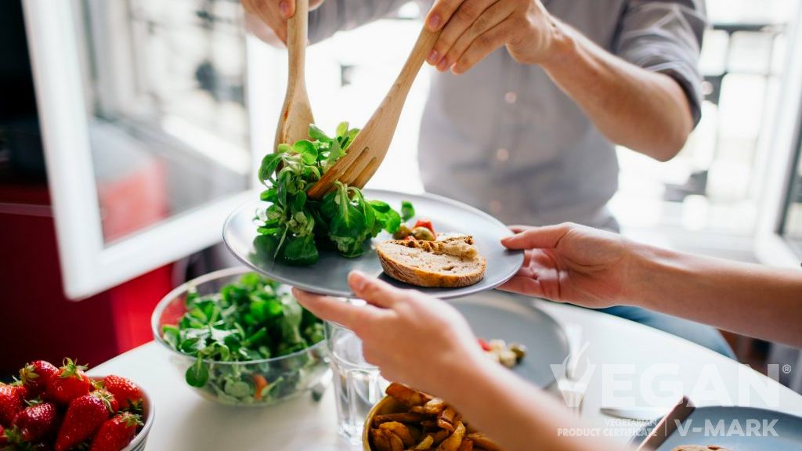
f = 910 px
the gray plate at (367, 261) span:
27.3 cm
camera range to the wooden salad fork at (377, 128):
87.2 cm
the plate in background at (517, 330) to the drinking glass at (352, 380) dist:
24.2 cm
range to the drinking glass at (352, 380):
87.6 cm
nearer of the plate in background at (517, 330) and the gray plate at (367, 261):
the gray plate
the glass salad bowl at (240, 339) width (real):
18.5 cm
